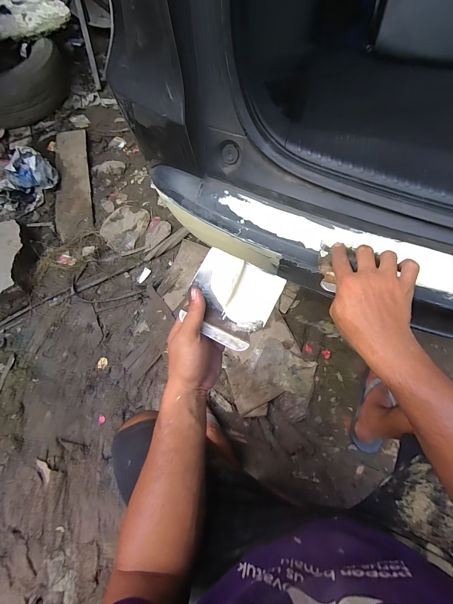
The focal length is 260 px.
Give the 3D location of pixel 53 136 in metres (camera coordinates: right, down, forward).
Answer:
(-0.910, -0.870, 1.388)

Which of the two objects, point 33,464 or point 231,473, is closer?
point 231,473

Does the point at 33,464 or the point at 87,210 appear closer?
the point at 33,464

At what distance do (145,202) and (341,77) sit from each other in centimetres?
90.5

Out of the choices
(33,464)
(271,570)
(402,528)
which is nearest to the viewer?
(271,570)

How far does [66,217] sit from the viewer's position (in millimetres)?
1179

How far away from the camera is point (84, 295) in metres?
1.05

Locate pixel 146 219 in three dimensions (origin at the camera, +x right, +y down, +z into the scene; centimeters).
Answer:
(-36.0, -37.2, 119.4)

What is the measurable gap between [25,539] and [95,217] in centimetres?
114.9

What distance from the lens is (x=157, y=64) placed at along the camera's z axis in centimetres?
35.0

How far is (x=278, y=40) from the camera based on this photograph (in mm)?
568

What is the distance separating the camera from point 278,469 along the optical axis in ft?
2.65

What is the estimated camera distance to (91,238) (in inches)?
45.11

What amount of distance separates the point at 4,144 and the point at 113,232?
2.666ft

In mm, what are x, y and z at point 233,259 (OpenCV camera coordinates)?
(10, -60, 373)

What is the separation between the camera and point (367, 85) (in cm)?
58.0

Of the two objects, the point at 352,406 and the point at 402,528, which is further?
the point at 352,406

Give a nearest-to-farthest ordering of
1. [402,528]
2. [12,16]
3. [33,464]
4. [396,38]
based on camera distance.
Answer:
[402,528] → [396,38] → [33,464] → [12,16]

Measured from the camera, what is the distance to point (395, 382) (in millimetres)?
300

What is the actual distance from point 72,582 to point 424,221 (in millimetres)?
1190

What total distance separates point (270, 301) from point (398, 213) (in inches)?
9.29

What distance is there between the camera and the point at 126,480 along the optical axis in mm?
388

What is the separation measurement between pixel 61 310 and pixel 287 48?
3.504ft
